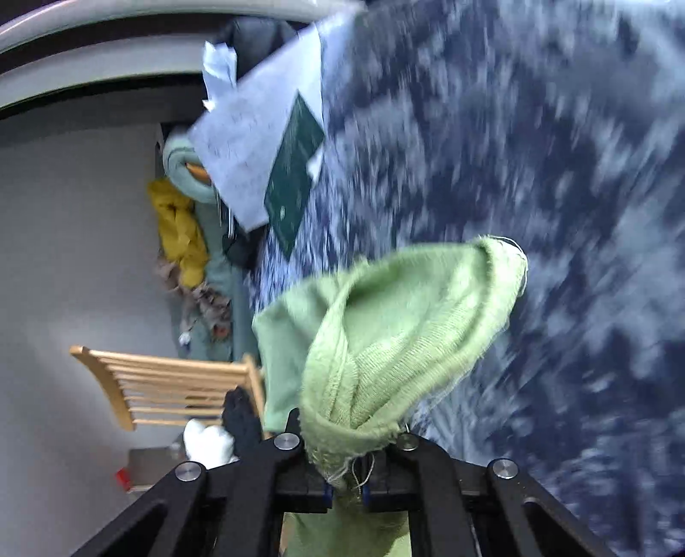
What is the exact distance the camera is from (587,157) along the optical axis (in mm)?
86

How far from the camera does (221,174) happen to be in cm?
46.7

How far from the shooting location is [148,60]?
1.639 ft

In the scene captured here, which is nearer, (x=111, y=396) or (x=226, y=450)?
(x=226, y=450)

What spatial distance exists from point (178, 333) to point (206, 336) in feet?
2.73

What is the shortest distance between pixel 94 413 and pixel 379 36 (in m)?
3.22

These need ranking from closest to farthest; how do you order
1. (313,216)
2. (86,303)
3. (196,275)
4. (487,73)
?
(487,73) → (313,216) → (196,275) → (86,303)

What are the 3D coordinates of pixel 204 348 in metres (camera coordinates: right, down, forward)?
(-0.636, 0.236, 1.348)

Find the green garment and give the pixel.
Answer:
[397,325]

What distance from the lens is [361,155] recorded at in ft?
0.76

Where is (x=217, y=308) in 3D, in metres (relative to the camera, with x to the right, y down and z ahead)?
(-0.510, 0.046, 1.223)

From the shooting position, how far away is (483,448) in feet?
0.49

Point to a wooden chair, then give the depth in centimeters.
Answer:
(171, 385), 70.7 centimeters

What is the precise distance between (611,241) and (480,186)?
0.07 meters

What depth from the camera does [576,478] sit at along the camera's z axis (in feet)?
0.32

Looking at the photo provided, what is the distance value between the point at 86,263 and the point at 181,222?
40.17 inches

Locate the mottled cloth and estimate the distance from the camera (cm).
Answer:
[556, 214], 10.5 cm

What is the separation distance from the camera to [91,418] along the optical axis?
6.888 ft

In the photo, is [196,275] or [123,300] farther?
[123,300]

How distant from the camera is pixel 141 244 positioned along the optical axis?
5.044 feet
